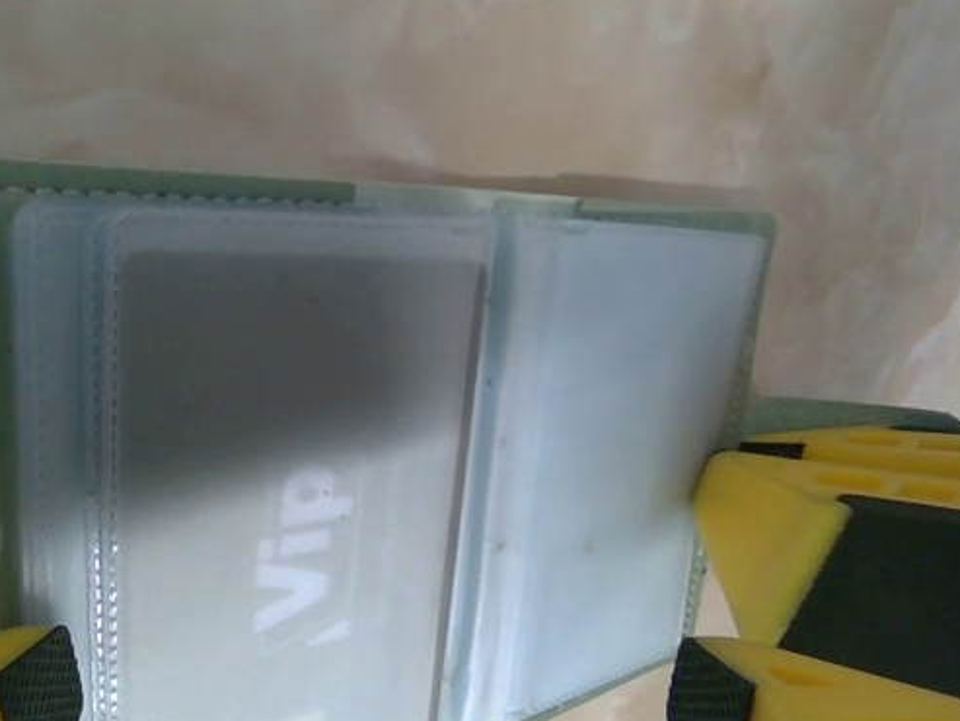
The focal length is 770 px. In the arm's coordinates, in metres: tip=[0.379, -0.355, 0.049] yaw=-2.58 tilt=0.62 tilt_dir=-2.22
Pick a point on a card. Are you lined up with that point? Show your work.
Card: pixel (285, 540)
Spot straight below the gripper: (283, 588)
Gap right in the picture ≈ 0.000 m
Gap up in the picture ≈ 0.008 m
Picture right, in the arm's axes = (cos(yaw), sin(yaw)) = (cos(-2.58), sin(-2.58)) = (-0.846, -0.533)
Picture up, in the arm's axes = (-sin(yaw), cos(yaw)) = (0.533, -0.846)
Move = gap right * picture right + gap up * picture up = 0.000 * (-0.846, -0.533) + 0.008 * (0.533, -0.846) = (0.004, -0.007) m
Goal = tip + move = (0.379, -0.355) + (0.004, -0.007) = (0.383, -0.362) m
Distance to move = sqrt(0.004^2 + (-0.007)^2) = 0.008 m
Lined up (within 0.02 m)? 0.008 < 0.02, so yes
